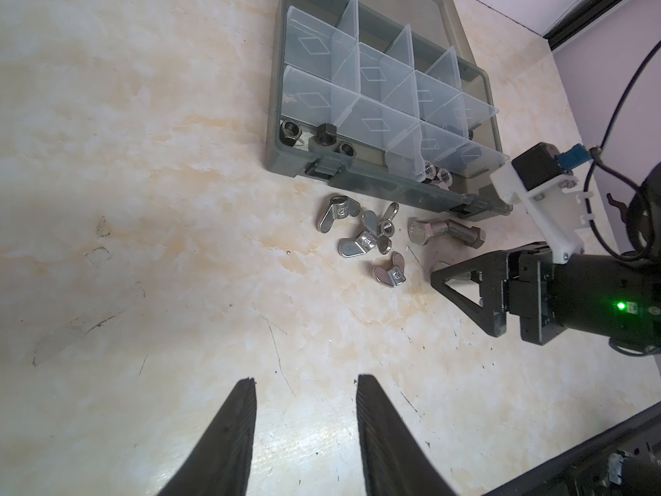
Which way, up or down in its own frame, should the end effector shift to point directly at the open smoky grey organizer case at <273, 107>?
Up
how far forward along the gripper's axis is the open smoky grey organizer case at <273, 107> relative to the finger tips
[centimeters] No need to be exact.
Approx. 19 centimeters
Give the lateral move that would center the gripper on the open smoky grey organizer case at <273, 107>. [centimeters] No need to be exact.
Left: 2 centimeters
